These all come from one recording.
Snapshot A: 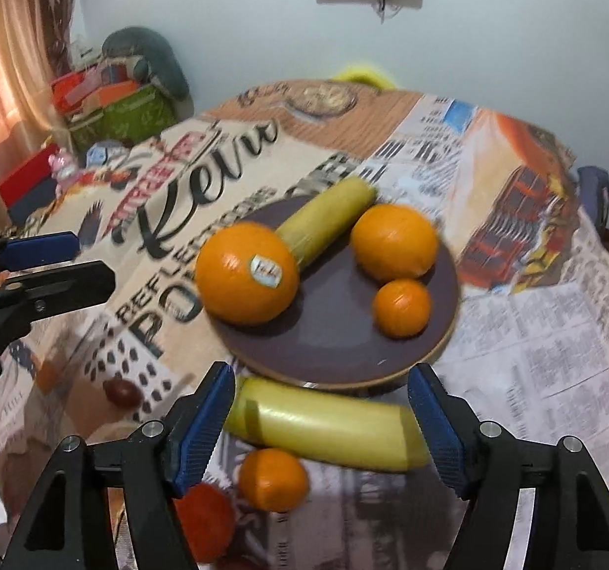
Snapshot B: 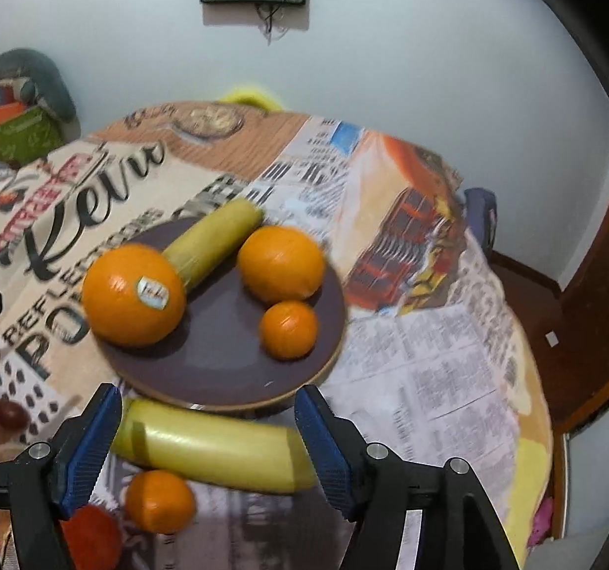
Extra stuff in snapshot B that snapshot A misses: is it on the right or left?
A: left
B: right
B
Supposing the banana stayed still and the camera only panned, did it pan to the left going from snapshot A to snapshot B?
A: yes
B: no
B
